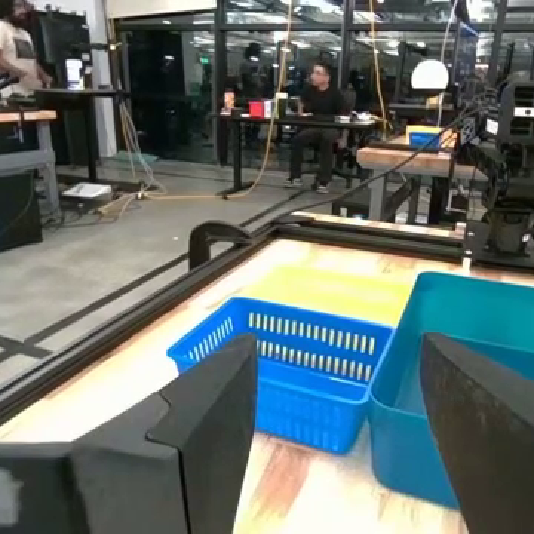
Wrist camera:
> Is the blue tray at (x=321, y=349) still farther away than 630 mm along the line the tool tip is pointing? True or false?
false
